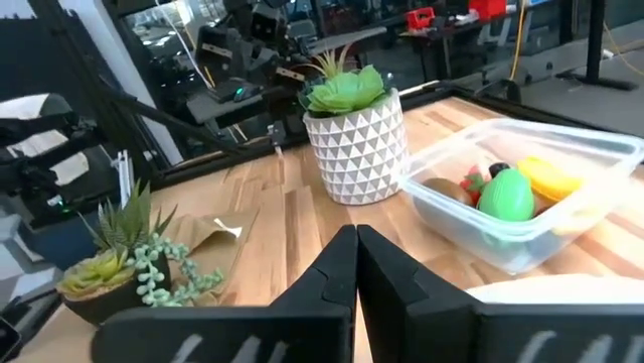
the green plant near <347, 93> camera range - 39 cm
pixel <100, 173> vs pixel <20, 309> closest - pixel <20, 309>
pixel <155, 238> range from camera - 36 cm
